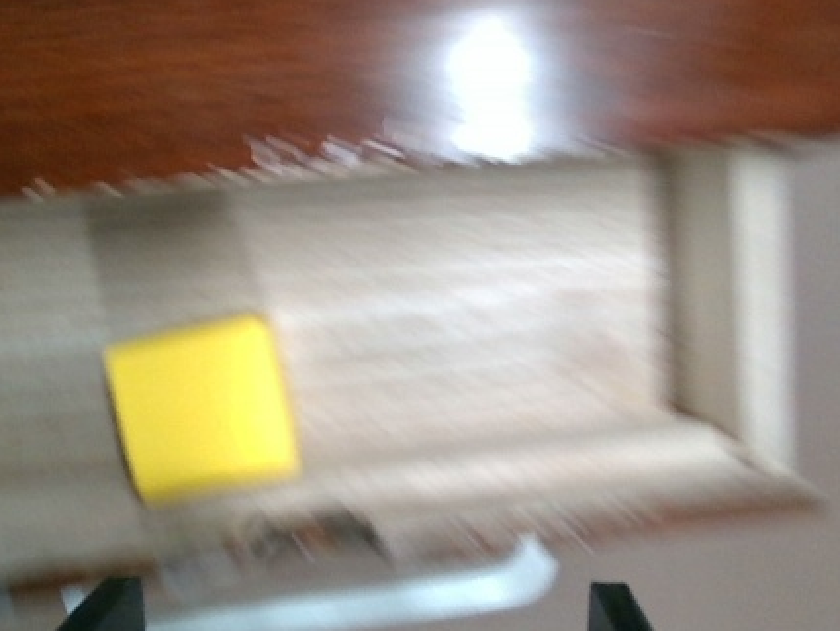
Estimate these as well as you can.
The true width of the small yellow block is 5.9 centimetres.
